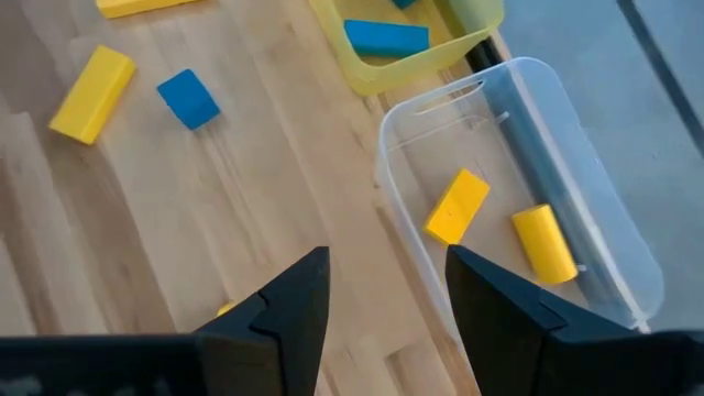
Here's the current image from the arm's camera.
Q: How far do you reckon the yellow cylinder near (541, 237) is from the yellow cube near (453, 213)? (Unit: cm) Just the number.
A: 7.5
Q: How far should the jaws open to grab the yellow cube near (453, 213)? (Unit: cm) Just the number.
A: 3.1
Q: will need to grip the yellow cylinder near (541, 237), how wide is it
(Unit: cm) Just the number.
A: 3.1
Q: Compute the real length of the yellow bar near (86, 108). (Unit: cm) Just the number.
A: 7.5
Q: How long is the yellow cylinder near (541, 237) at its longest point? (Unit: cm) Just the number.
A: 6.3
